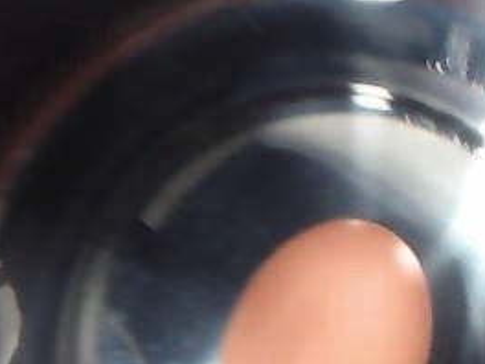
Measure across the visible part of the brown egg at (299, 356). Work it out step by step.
True span ≈ 4.5 cm
Endpoints: (221, 356), (427, 356)
Span in pixels = 427 − 221 = 206 px
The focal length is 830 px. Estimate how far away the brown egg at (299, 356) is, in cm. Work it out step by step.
Depth = focal length × true span ÷ span in pixels = 830 × 4.5 ÷ 206 = 18.1 cm
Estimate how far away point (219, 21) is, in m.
0.220
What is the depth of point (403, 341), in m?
0.167
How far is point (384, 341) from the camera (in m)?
0.165
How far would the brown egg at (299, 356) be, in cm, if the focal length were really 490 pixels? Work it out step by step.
Depth = focal length × true span ÷ span in pixels = 490 × 4.5 ÷ 206 = 10.7 cm
